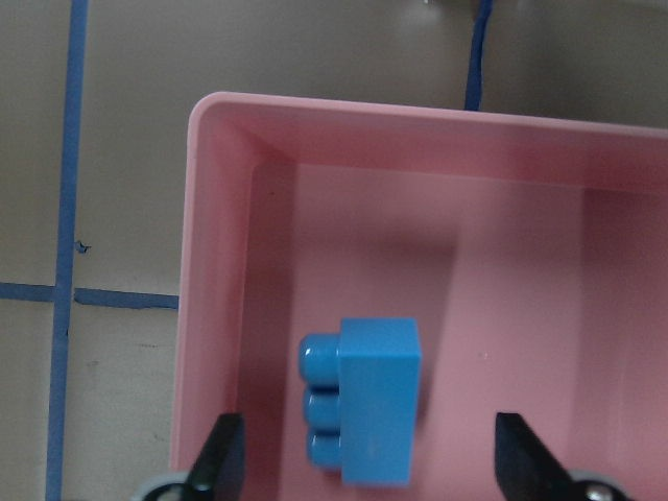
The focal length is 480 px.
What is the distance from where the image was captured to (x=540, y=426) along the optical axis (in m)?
0.31

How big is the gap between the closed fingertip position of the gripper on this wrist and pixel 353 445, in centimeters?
12.1

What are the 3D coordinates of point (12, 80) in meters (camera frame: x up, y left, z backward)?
(0.107, 0.203, -0.300)

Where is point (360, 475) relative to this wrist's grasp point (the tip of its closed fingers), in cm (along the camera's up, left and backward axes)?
(-6.8, -0.1, -11.2)

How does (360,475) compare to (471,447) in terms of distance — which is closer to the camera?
(360,475)

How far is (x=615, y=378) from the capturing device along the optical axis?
1.016 feet

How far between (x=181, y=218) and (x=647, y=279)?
0.979 ft

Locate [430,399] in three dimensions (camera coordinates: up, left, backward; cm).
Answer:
(-9.3, -6.0, -30.8)

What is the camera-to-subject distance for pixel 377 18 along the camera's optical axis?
303mm

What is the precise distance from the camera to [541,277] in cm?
30.6

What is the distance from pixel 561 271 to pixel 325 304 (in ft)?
0.49

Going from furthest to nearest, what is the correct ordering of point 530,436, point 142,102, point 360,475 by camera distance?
point 142,102
point 360,475
point 530,436

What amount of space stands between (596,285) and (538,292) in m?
0.04

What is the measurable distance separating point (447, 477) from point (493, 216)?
0.17 meters

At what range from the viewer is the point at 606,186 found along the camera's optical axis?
0.30 meters

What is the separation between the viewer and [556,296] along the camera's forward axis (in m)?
0.31

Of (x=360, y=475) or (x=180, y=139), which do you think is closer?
(x=360, y=475)

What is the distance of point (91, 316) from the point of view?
1.003 ft

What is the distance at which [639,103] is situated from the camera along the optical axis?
30.7 cm

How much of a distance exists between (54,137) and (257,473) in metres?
0.25

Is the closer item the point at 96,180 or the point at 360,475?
the point at 360,475

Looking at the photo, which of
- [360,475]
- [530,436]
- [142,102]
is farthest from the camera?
[142,102]

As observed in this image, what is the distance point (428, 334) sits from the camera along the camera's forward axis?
306mm

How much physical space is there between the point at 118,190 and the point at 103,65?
0.257ft

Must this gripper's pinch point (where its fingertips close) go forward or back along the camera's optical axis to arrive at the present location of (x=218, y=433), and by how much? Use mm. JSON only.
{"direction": "back", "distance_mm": 23}

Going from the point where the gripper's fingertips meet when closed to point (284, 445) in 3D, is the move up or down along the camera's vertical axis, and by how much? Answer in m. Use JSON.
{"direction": "down", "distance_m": 0.065}

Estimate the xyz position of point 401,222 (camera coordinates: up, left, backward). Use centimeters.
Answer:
(1.9, -4.1, -30.4)
